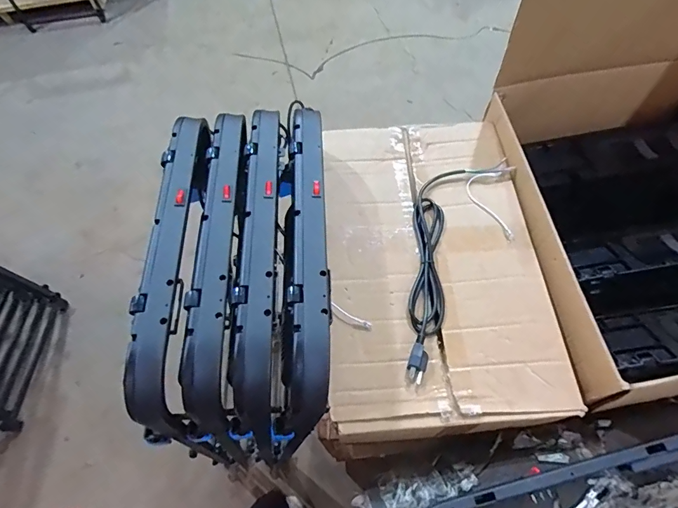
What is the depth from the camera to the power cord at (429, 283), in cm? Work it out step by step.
Edge pixels: (432, 177), (420, 384)
Physical size parallel to the image plane ≈ 33.2 cm
Apparent size = √((432 − 420)² + (384 − 177)²) = 207 px
Focal length ≈ 410 px
Depth = focal length × physical size / apparent size = 410 × 33.2 / 207 = 65.8 cm
